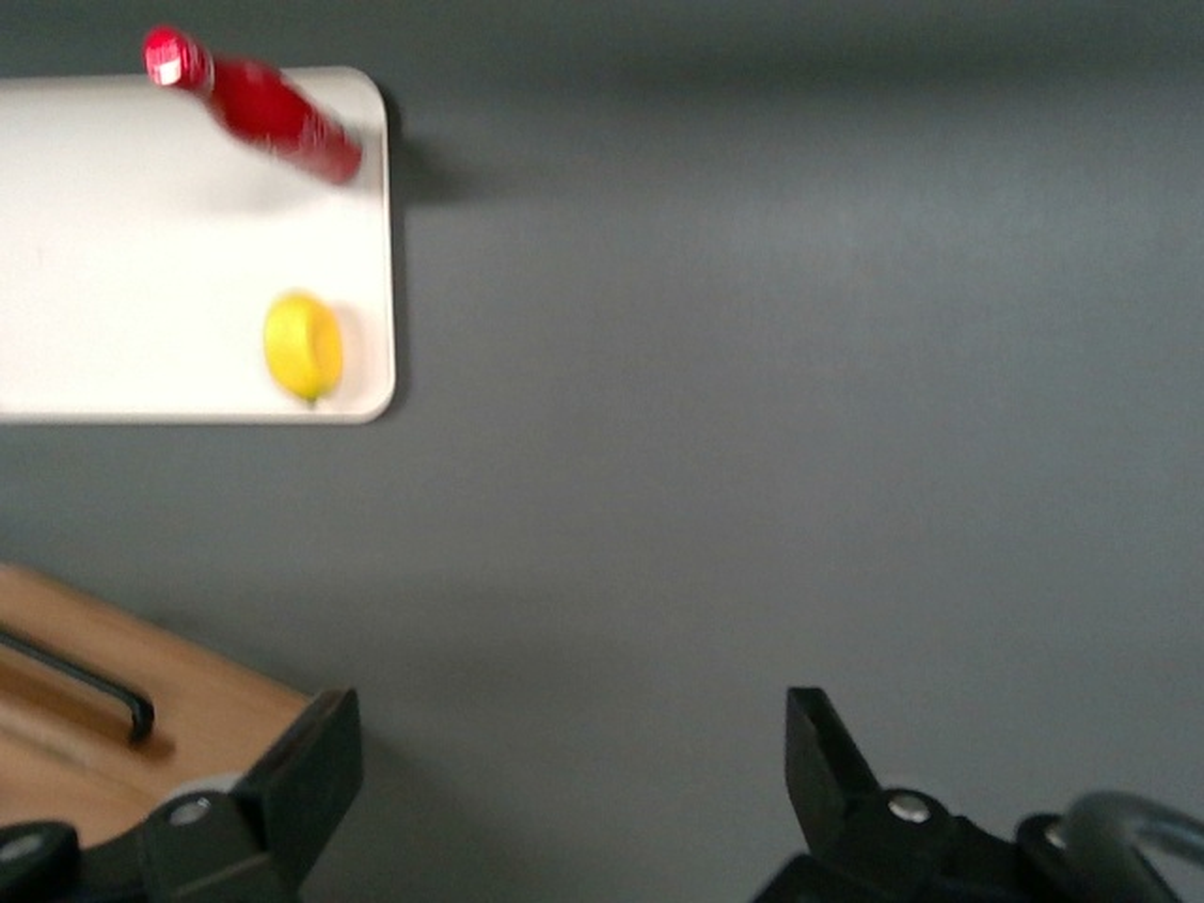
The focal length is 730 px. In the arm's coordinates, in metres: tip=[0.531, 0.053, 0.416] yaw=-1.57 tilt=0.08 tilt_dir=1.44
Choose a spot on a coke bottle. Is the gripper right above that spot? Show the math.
Coke bottle: pixel (249, 95)
Spot straight below the gripper: (644, 457)
Error right in the image: about -0.227 m
Error up in the image: about 0.238 m
Image right, in the arm's axes = (cos(yaw), sin(yaw)) = (cos(-1.57), sin(-1.57)) = (0.001, -1.000)
Image up, in the arm's axes = (-sin(yaw), cos(yaw)) = (1.000, 0.001)
Move = error right * image right + error up * image up = -0.227 * (0.001, -1.000) + 0.238 * (1.000, 0.001) = (0.238, 0.227) m
Goal = tip + move = (0.531, 0.053) + (0.238, 0.227) = (0.769, 0.280) m
Distance to move = sqrt(0.238^2 + 0.227^2) = 0.329 m
Lined up (within 0.02 m)? 0.329 >= 0.02, so no
